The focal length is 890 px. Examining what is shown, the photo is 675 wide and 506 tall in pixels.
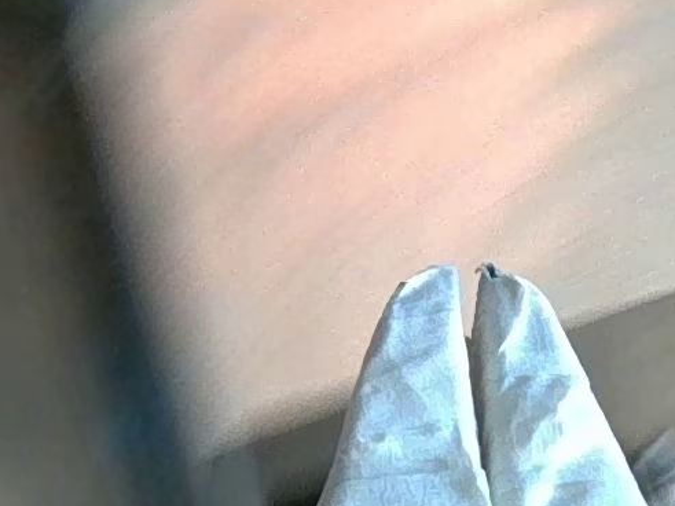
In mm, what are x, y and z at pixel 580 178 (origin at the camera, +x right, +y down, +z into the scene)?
(106, -32, 388)

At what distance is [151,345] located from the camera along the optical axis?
0.443m

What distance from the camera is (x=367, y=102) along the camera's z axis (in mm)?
402

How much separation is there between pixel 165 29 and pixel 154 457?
0.684ft

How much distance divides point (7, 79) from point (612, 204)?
0.939 ft

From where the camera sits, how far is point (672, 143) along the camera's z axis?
38.2 centimetres

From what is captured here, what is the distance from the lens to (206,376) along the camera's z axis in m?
0.437

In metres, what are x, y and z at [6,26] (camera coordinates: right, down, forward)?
(-0.155, -0.104, 0.434)

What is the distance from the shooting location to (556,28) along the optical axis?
38.4cm

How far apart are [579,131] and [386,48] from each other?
0.091 m

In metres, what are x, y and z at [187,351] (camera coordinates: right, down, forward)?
(-0.074, 0.049, 0.438)

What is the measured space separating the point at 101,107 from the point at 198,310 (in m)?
0.105

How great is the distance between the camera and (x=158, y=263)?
0.435m

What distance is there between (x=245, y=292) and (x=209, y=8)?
129 mm

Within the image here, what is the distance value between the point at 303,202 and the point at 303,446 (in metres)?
0.120

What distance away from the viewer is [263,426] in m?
0.435

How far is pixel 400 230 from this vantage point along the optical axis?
40.5 cm

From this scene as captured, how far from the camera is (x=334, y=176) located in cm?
40.8
